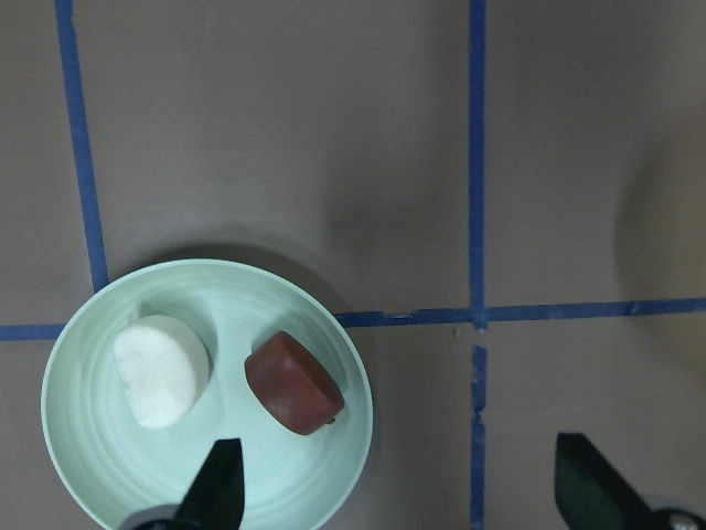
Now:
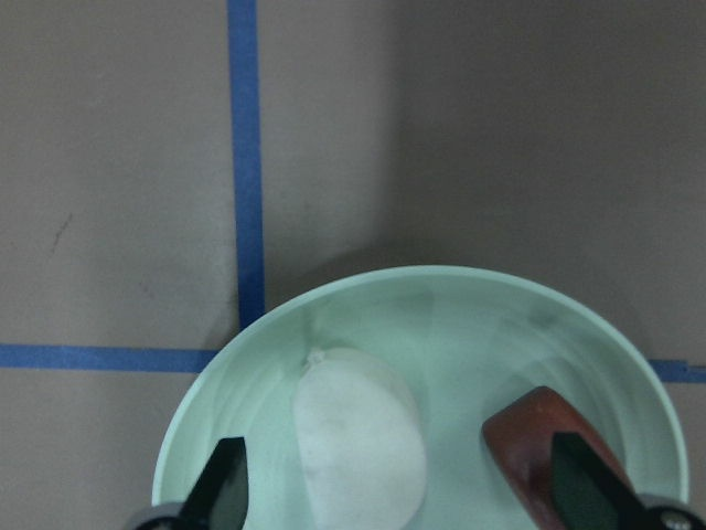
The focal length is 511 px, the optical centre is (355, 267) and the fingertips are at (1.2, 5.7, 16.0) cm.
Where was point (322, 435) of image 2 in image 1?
[129, 361]
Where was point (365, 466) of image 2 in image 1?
[155, 378]
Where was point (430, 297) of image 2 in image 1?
[204, 279]
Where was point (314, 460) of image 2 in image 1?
[127, 377]
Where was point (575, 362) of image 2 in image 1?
[302, 315]
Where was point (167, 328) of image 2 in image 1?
[50, 311]
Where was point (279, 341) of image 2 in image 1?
[115, 312]
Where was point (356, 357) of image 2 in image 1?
[159, 318]
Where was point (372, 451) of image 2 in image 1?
[158, 369]
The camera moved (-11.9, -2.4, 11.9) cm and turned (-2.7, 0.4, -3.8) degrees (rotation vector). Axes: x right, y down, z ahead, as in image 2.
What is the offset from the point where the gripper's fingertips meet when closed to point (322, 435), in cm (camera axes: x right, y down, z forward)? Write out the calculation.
Same point in image 1: (129, 361)
Lens distortion: small
With the camera's turn undone = (129, 361) rotated by (2.7, -0.4, 3.8) degrees = (121, 321)
Disparity in x = 121 - 322 = -201 px
Pixels from centre = 121 - 355 = -234 px
Depth = (focal length * move right - pixels from centre * move ahead) / disparity = (511 * (-11.9) - (-234) * 11.9) / (-201) = (-6080.9 - (-2784.6)) / (-201) = -3296.3 / (-201) = 16.4 cm
Right of the camera = (x - centre x) * depth / focal length = (322 - 355) * 16.4 / 511 = -1.1 cm
Down from the camera = (y - centre y) * depth / focal length = (435 - 267) * 16.4 / 511 = 5.4 cm
Offset = (right, down, depth) - fingertips = (-1.1, 5.4, 16.4) - (1.2, 5.7, 16.0) = (-2.3, -0.3, 0.4) cm
Between the fingers? maybe
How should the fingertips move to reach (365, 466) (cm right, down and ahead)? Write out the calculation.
Same point in image 1: (155, 378)
Lens distortion: small
With the camera's turn undone = (155, 378) rotated by (2.7, -0.4, 3.8) degrees = (146, 340)
Disparity in x = 146 - 365 = -219 px
Pixels from centre = 146 - 355 = -209 px
Depth = (focal length * move right - pixels from centre * move ahead) / disparity = (511 * (-11.9) - (-209) * 11.9) / (-219) = (-6080.9 - (-2487.1)) / (-219) = -3593.8 / (-219) = 16.4 cm
Right of the camera = (x - centre x) * depth / focal length = (365 - 355) * 16.4 / 511 = 0.3 cm
Down from the camera = (y - centre y) * depth / focal length = (466 - 267) * 16.4 / 511 = 6.4 cm
Offset = (right, down, depth) - fingertips = (0.3, 6.4, 16.4) - (1.2, 5.7, 16.0) = (-0.9, 0.7, 0.4) cm
Between the fingers? yes
